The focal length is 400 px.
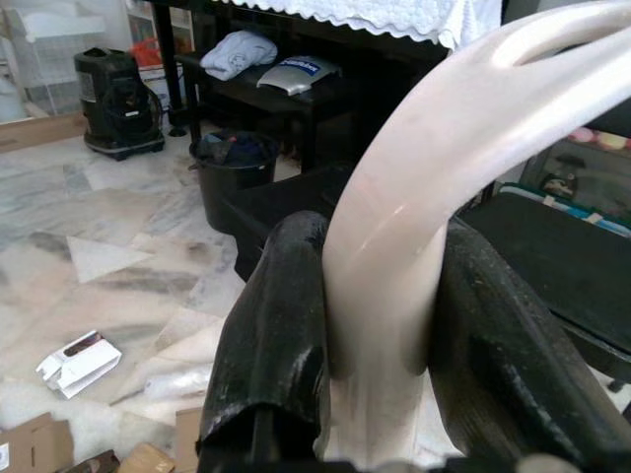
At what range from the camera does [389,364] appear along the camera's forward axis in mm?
72

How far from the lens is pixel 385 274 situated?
60 mm

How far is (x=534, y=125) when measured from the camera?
7.7 cm

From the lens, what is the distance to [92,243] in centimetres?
121.5

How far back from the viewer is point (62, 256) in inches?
45.73

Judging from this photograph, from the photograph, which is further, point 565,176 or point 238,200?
point 565,176

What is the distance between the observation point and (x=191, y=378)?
0.87 m

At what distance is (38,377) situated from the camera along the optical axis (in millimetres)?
861

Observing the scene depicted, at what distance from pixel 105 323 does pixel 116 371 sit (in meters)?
0.15

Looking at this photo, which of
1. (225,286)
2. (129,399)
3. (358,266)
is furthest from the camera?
(225,286)

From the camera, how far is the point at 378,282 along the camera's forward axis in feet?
0.20

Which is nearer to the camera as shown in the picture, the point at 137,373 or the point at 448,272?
the point at 448,272

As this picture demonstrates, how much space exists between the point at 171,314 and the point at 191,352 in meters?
0.14

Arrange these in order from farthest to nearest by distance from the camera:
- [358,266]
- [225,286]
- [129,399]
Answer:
[225,286], [129,399], [358,266]

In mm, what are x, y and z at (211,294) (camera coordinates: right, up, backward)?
(-283, -172, -1077)

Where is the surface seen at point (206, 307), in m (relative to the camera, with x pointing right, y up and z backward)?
(-0.285, -0.202, -1.037)

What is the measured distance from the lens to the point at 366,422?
0.08 metres

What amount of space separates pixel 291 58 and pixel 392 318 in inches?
51.65

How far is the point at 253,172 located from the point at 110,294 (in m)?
0.50

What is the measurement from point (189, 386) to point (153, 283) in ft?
1.15

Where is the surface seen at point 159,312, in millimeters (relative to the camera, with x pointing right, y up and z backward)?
(-399, -210, -1013)

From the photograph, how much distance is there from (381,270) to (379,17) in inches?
42.62

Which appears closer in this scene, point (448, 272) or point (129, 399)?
point (448, 272)
